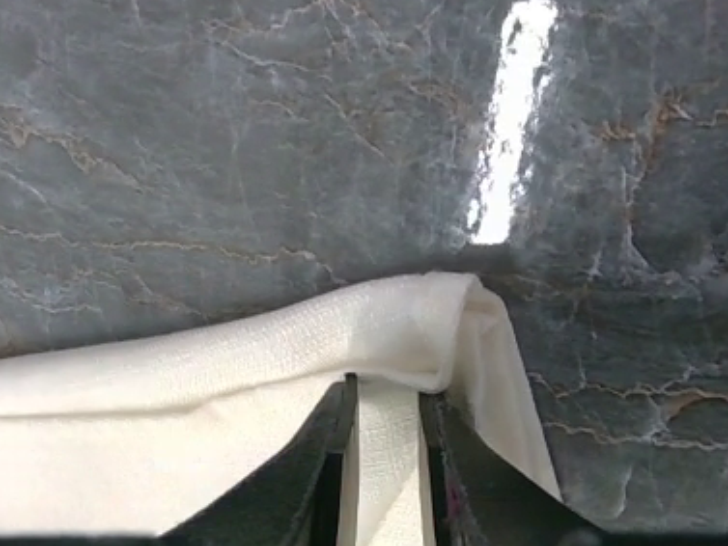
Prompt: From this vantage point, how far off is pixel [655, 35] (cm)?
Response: 11.0 centimeters.

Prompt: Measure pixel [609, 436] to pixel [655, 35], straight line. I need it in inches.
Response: 2.8 inches.

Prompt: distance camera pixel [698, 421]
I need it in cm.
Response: 12.7 centimeters.

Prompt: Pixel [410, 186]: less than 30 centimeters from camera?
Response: Yes.

